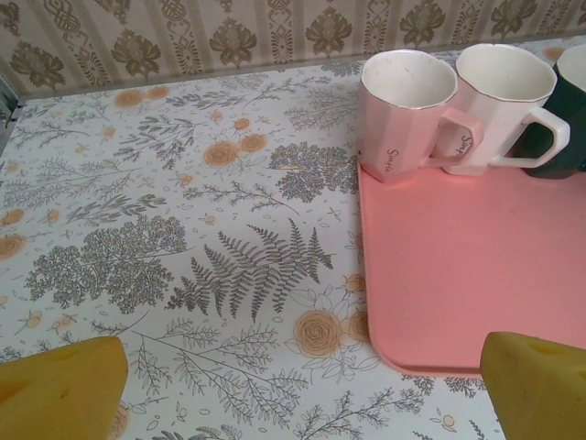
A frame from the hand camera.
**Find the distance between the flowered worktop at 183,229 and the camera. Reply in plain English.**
Roughly 367 mm.

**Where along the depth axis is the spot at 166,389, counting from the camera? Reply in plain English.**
283 mm.

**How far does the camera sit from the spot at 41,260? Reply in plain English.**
Close to 353 mm.

